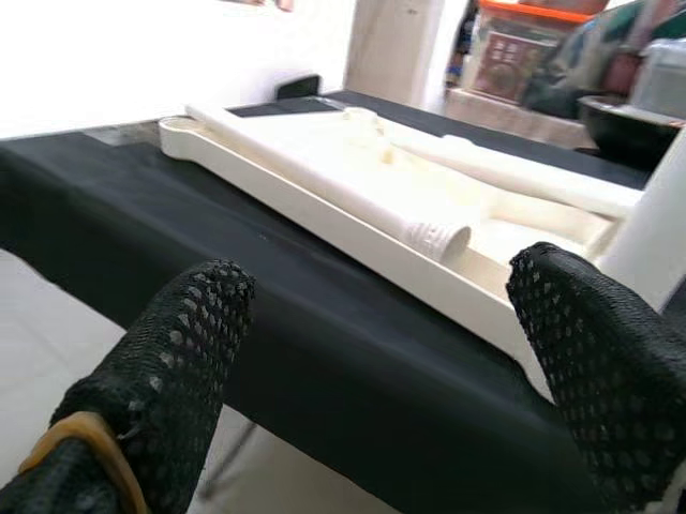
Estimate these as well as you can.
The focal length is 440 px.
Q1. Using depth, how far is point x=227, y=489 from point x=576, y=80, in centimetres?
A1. approx 125.5 cm

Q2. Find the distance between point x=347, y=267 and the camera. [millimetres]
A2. It's 306 mm away.

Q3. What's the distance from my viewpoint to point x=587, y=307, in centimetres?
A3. Close to 7.2 cm.

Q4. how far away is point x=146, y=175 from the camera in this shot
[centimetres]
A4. Estimated at 38.1 cm.

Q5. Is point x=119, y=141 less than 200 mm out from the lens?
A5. No

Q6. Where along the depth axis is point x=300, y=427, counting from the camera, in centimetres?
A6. I'd say 26.4 cm.

